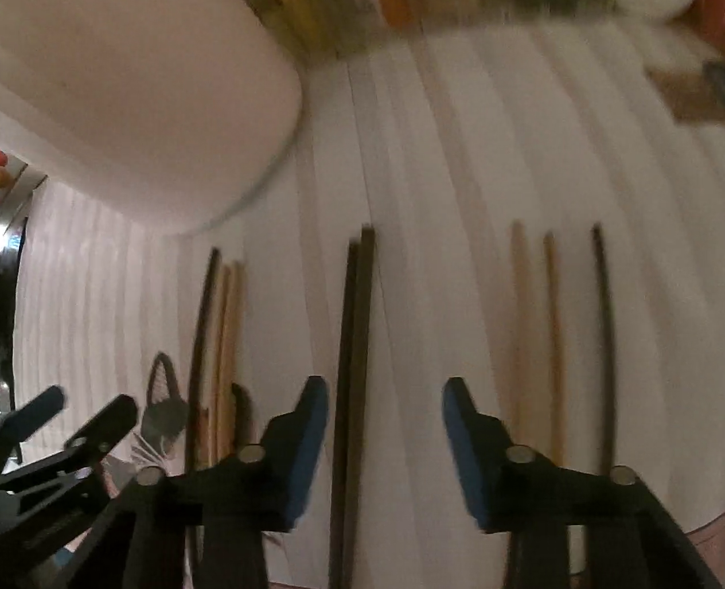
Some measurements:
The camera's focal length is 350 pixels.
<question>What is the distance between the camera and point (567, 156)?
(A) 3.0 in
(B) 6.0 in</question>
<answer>B</answer>
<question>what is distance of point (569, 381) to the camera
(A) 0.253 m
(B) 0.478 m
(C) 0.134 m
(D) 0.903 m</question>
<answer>C</answer>
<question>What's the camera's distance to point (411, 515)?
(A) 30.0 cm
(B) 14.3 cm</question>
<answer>B</answer>
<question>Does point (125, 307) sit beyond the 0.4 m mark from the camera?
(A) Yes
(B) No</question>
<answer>B</answer>
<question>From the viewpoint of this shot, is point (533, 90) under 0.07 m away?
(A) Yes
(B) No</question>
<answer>B</answer>
